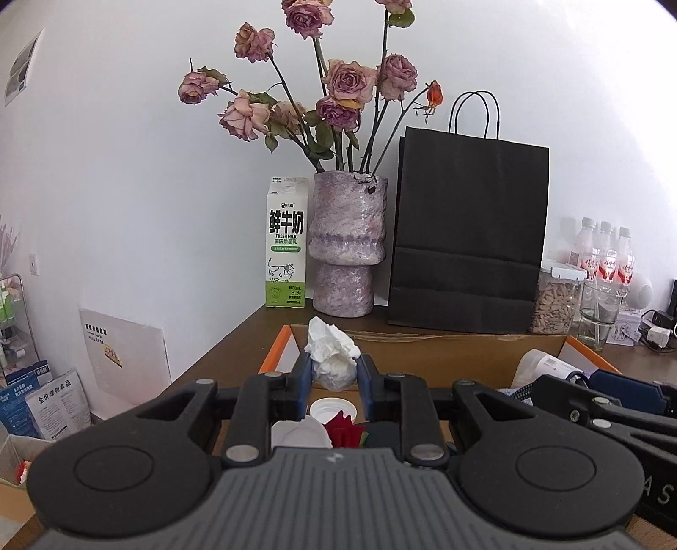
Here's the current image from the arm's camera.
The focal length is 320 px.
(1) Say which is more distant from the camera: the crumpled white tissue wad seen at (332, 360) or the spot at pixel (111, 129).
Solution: spot at pixel (111, 129)
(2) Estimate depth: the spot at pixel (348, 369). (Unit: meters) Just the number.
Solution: 0.133
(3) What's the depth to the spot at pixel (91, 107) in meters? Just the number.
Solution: 0.644
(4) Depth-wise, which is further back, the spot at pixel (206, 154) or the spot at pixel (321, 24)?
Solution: spot at pixel (206, 154)
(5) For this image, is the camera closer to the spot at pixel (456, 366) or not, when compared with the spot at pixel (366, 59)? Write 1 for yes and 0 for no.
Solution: 1
